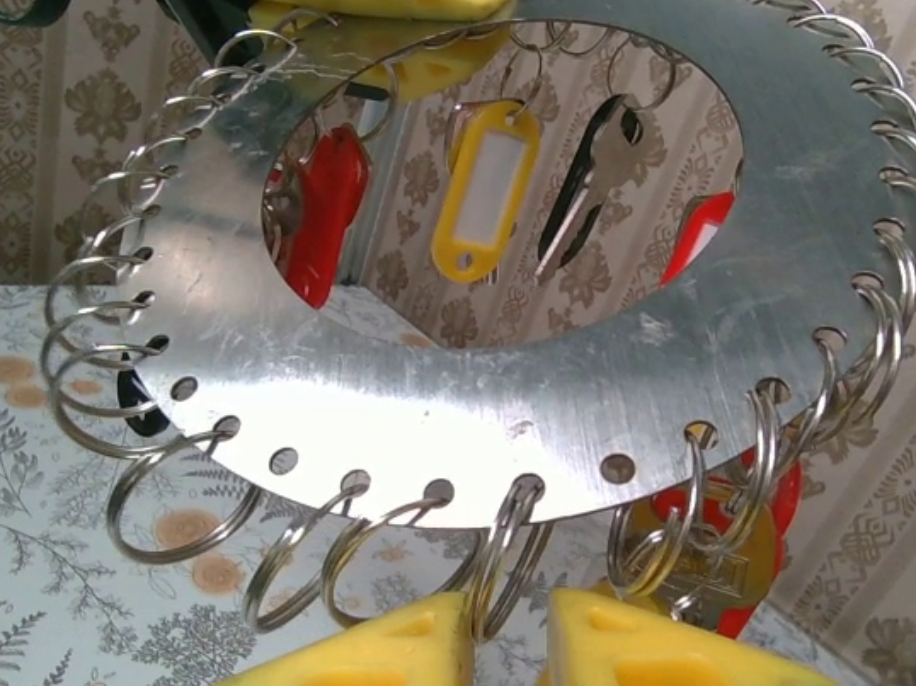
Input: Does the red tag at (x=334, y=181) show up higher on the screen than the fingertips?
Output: Yes.
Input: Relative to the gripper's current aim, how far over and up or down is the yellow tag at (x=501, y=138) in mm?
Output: You'd go 1 mm left and 53 mm up.
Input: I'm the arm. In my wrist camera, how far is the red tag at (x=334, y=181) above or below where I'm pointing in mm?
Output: Offset is 45 mm up.
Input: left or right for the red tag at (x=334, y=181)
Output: Easy: left.
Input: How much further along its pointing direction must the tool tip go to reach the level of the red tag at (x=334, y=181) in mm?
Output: 93 mm ahead.
